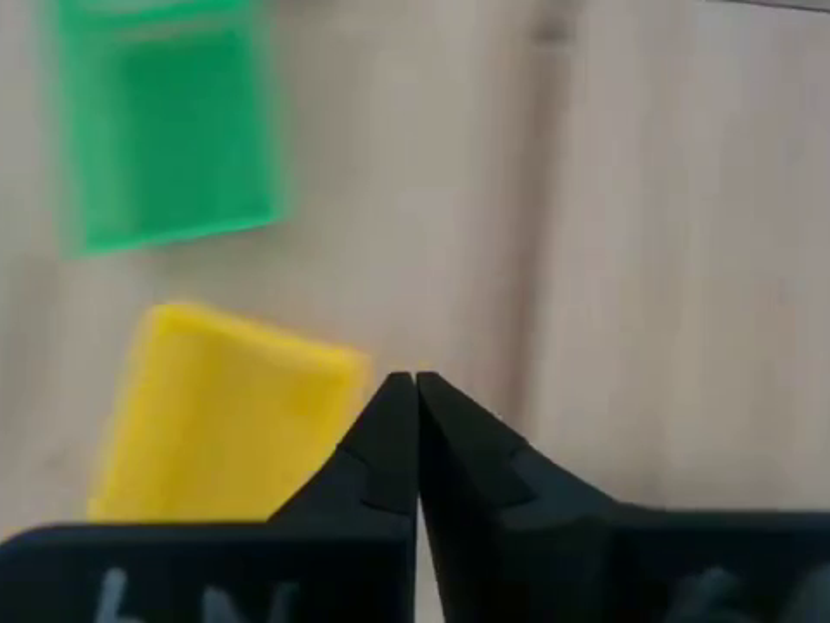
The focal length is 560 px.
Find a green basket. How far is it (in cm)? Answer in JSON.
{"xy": [161, 63], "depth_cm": 35.6}
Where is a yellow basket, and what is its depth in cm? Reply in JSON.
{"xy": [237, 407], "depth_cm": 34.3}
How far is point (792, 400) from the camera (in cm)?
30.1
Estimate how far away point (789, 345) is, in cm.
30.3
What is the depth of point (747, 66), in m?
0.315
